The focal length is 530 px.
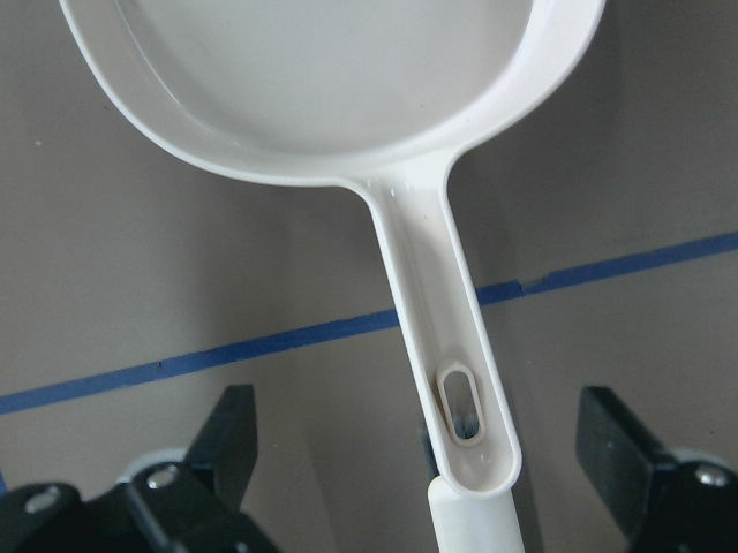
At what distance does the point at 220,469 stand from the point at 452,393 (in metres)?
0.115

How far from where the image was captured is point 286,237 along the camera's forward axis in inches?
10.71

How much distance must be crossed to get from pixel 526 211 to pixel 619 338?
8.6 cm

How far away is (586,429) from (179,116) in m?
0.207

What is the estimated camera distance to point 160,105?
23.4 cm

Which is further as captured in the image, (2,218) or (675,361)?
(675,361)

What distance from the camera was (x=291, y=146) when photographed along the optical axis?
0.836ft

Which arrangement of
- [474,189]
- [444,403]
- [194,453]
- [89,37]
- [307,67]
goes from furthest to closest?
[474,189]
[307,67]
[89,37]
[444,403]
[194,453]

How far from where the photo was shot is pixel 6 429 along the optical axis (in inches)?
10.60

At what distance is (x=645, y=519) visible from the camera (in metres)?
0.102

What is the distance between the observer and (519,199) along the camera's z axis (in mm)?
279

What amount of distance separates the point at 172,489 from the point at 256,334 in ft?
0.599

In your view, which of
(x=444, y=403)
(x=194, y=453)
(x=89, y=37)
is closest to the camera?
(x=194, y=453)

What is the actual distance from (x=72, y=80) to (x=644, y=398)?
0.338m

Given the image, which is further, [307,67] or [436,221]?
[307,67]

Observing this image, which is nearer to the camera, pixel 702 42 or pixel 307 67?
pixel 307 67

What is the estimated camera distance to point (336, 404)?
0.280 meters

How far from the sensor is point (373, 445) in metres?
0.282

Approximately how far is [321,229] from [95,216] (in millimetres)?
112

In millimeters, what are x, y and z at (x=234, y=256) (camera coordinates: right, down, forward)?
(-71, -10, 271)

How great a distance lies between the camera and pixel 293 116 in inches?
9.99

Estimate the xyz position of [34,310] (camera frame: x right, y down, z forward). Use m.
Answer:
(-0.170, 0.018, 0.266)

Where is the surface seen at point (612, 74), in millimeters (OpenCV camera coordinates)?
(125, -105, 278)
